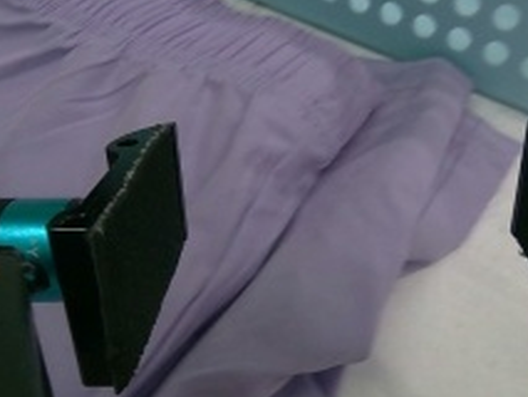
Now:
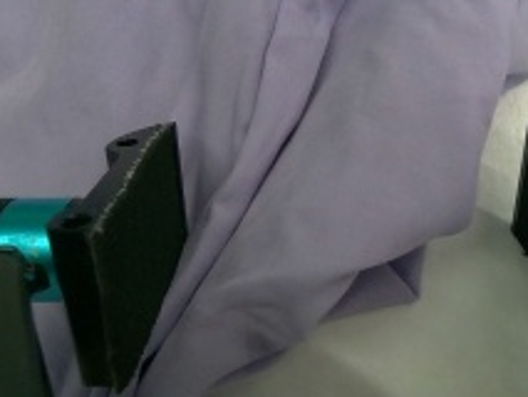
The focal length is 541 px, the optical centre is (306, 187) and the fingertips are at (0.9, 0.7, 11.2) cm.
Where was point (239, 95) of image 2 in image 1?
[220, 235]
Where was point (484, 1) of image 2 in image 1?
[397, 210]
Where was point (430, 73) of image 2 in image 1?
[355, 252]
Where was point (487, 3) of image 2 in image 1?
[399, 212]
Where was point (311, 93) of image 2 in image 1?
[271, 249]
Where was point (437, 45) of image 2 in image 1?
[362, 233]
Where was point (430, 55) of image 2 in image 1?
[356, 241]
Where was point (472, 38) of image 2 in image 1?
[386, 233]
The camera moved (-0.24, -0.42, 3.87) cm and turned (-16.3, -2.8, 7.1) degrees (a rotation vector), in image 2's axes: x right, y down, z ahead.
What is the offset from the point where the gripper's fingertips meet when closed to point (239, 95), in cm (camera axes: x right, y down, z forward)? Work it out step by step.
In image 1: (220, 235)
Lens distortion: small
Without the rotation = (220, 235) rotated by (16.3, 2.8, -7.1) degrees = (243, 89)
Parallax in y = 89 − 95 = -6 px, too small to triangulate
Depth ≈ 9.4 cm
Right of the camera = (x − centre x) × depth / focal length = (239 − 306) × 9.4 / 541 = -1.2 cm
Down from the camera = (y − centre y) × depth / focal length = (95 − 187) × 9.4 / 541 = -1.6 cm
Offset = (right, down, depth) − fingertips = (-1.2, -1.6, 9.4) − (0.9, 0.7, 11.2) = (-2.1, -2.3, -1.8) cm
Is that point where the fingertips would close? no
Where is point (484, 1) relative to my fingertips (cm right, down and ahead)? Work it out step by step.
In image 1: (397, 210)
Lens distortion: small
Without the rotation = (397, 210) rotated by (16.3, 2.8, -7.1) degrees = (420, 39)
Parallax in x = 420 − 484 = -64 px
Pixels from centre = 420 − 306 = 114 px
Depth = (focal length × move right − pixels from centre × move ahead) / parallax = (541 × (-0.24) − 114 × 3.87) / (-64) = (-129.84 − 441.18) / (-64) = -571.02 / (-64) = 8.9 cm
Right of the camera = (x − centre x) × depth / focal length = (484 − 306) × 8.9 / 541 = 2.9 cm
Down from the camera = (y − centre y) × depth / focal length = (1 − 187) × 8.9 / 541 = -3.1 cm
Offset = (right, down, depth) − fingertips = (2.9, -3.1, 8.9) − (0.9, 0.7, 11.2) = (2.0, -3.8, -2.3) cm
Is that point where the fingertips would close? no
